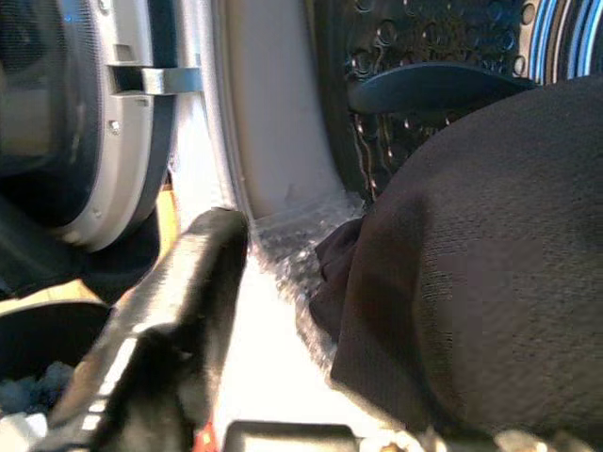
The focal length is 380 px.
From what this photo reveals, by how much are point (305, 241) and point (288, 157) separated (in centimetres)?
6.8

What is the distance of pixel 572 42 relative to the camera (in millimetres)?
528

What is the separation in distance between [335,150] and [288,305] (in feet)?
0.479

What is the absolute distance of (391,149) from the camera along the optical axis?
0.369 meters

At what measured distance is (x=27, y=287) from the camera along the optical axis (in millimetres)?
306

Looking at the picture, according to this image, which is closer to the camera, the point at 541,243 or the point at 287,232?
the point at 541,243

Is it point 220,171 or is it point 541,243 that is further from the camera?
point 220,171

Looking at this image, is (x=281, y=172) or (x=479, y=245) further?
(x=281, y=172)

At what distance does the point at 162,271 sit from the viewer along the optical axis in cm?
6.6

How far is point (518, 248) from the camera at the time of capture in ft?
0.237

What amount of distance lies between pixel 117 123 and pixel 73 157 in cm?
6.9

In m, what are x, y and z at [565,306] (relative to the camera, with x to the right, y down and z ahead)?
(0.045, 0.015, 0.065)

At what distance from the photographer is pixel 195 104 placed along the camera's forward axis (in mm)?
258

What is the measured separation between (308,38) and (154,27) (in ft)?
0.316

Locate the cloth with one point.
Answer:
(471,265)

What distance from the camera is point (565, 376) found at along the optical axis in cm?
6.3

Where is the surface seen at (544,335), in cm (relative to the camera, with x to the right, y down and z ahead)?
(4.2, 2.0, 6.6)

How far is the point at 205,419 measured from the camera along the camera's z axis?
0.067 m
